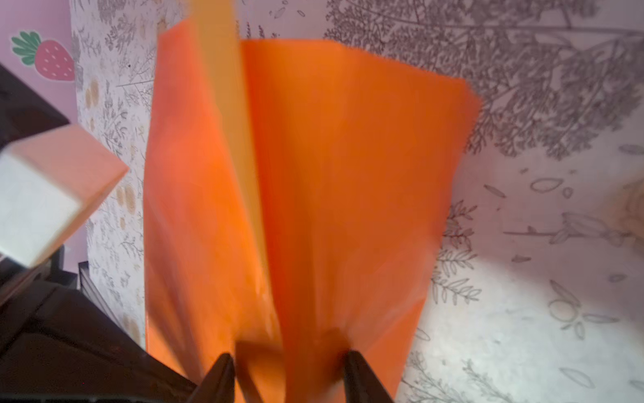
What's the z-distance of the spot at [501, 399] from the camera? The spot at [501, 399] sits 0.127 m from the camera.
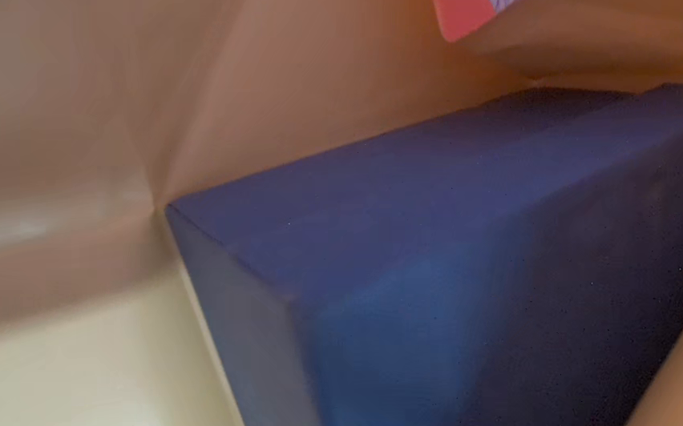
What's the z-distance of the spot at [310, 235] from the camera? The spot at [310, 235] sits 0.100 m from the camera.
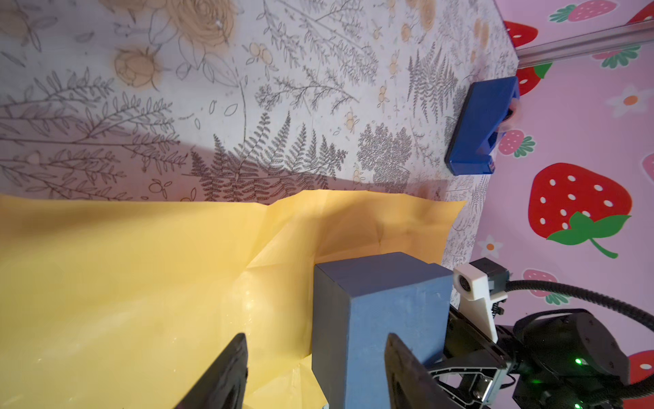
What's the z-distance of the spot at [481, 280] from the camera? The spot at [481, 280] sits 0.246 m from the camera.
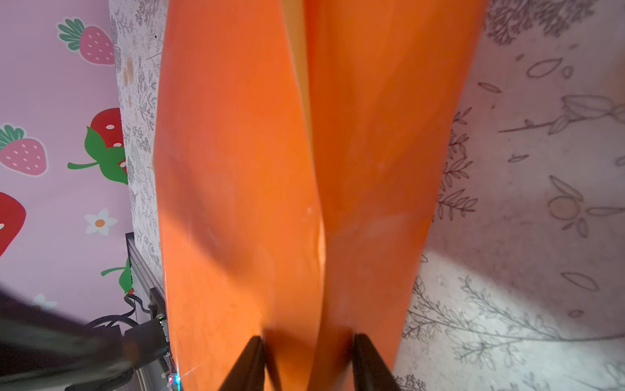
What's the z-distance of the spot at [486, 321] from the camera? The spot at [486, 321] sits 0.111 m from the camera.
